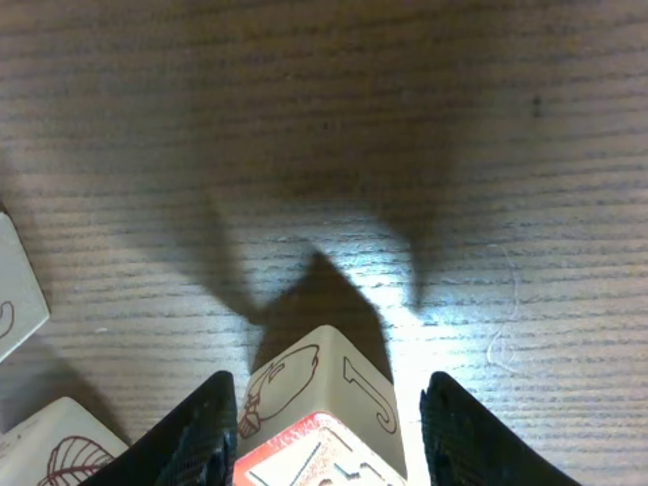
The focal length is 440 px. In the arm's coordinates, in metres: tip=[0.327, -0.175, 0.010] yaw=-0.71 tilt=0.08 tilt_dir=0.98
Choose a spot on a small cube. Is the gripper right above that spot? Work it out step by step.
Small cube: pixel (316, 378)
Going straight down, the gripper lands at: (321, 398)
Gap right in the picture ≈ -0.001 m
Gap up in the picture ≈ 0.006 m
Picture right, in the arm's axes = (cos(yaw), sin(yaw)) = (cos(-0.71), sin(-0.71)) = (0.758, -0.652)
Picture up, in the arm's axes = (-sin(yaw), cos(yaw)) = (0.652, 0.758)
Move = gap right * picture right + gap up * picture up = -0.001 * (0.758, -0.652) + 0.006 * (0.652, 0.758) = (0.003, 0.005) m
Target = tip + move = (0.327, -0.175) + (0.003, 0.005) = (0.330, -0.170) m
Length of the move = sqrt(0.003^2 + 0.005^2) = 0.006 m
Lined up (within 0.02 m)? 0.006 < 0.02, so yes
